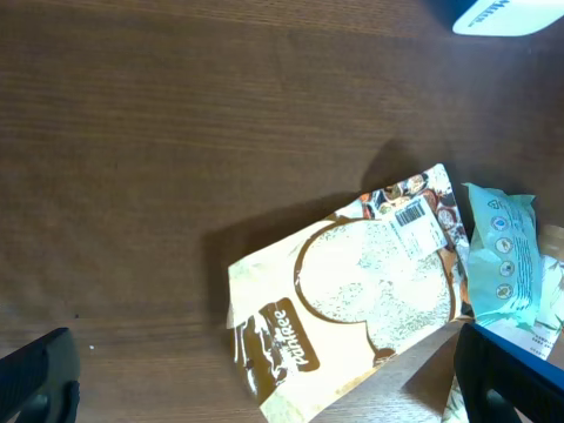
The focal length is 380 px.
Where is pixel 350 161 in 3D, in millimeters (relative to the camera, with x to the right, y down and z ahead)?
(61, -44, 340)

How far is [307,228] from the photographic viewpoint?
318 mm

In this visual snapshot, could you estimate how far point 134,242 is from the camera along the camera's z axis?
30.9cm

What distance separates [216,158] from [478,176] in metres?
0.244

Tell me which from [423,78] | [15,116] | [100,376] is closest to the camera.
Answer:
[15,116]

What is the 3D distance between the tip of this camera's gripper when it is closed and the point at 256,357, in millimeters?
228

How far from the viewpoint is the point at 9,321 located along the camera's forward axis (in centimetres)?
29.4

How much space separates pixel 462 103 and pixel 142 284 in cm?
32.8

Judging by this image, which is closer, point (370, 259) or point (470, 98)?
point (370, 259)

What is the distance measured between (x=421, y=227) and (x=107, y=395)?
0.302 meters

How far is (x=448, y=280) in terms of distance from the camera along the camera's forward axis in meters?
0.338

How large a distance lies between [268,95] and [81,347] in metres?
0.260

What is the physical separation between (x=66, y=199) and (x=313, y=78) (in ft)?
0.747

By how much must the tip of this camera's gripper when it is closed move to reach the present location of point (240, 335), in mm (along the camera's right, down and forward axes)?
(-29, 65, 208)

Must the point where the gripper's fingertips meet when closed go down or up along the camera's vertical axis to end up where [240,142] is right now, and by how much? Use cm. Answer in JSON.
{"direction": "up", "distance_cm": 9.2}

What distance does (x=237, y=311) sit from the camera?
300 millimetres

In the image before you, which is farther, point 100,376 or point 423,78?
point 423,78

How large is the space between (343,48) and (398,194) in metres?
0.136

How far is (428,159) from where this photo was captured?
13.92 inches

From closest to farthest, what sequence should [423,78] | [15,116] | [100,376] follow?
[15,116], [100,376], [423,78]

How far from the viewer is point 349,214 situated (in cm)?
33.1

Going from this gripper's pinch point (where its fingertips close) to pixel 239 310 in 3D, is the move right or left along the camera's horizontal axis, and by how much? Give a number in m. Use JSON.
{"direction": "left", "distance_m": 0.030}

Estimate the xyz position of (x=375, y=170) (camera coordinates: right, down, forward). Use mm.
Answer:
(83, -36, 344)

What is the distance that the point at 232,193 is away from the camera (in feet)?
1.057

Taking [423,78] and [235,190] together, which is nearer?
[235,190]

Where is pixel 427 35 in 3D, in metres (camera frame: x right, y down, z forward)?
(0.131, -0.159, 0.348)

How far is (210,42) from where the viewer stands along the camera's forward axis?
31.3cm
